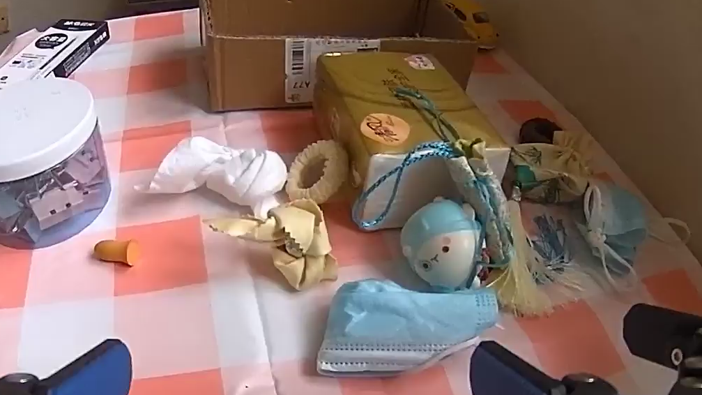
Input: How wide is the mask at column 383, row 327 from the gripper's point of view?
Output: The mask at column 383, row 327: about 4 cm.
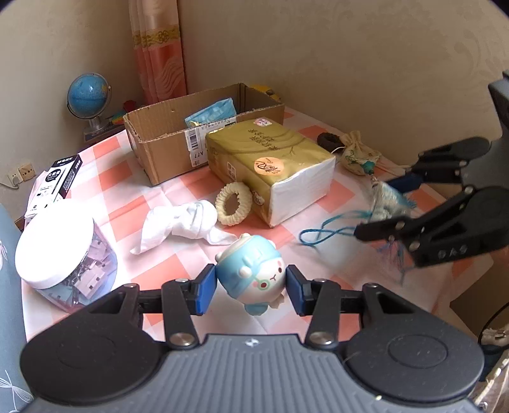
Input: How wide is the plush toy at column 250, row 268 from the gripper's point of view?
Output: The plush toy at column 250, row 268: about 4 cm.
